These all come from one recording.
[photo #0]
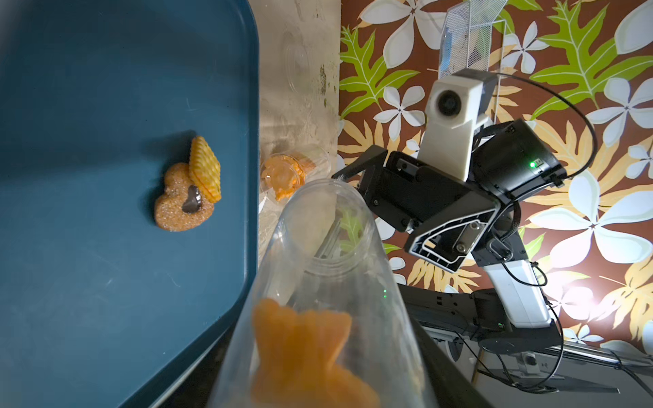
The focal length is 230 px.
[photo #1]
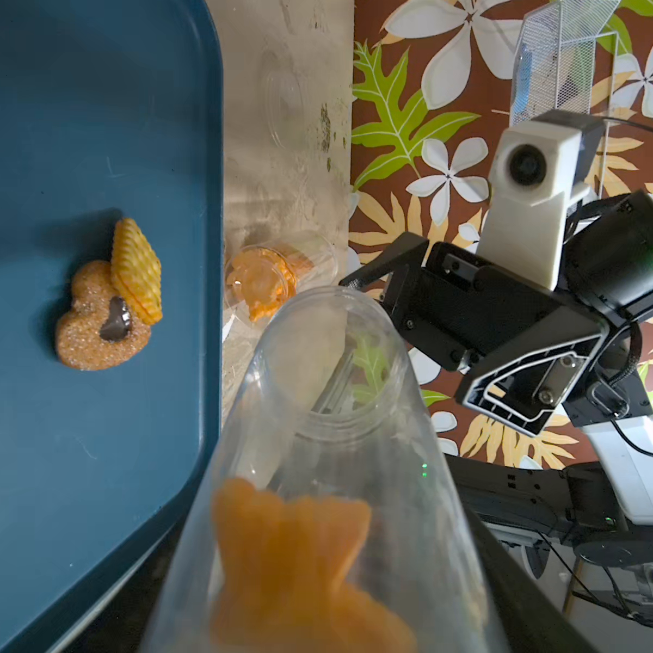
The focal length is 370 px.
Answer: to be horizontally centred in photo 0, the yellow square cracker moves right.
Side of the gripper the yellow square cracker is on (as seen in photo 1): left
